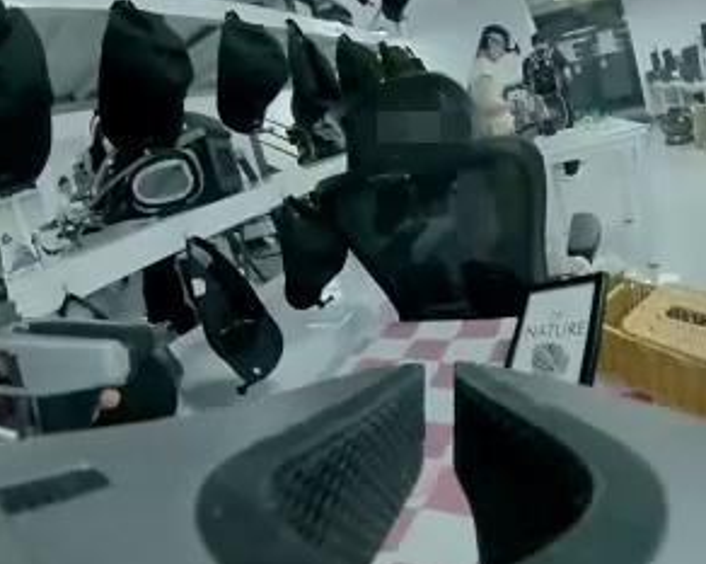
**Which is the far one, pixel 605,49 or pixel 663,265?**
Pixel 605,49.

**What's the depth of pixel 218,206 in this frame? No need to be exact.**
~0.7 m.

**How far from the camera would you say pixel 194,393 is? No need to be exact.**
~0.8 m.

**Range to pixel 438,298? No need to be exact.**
~0.8 m.

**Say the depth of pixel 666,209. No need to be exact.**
~2.0 m.

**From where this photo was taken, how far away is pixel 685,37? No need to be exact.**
~2.6 m.

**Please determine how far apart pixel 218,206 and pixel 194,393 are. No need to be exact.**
~0.4 m.

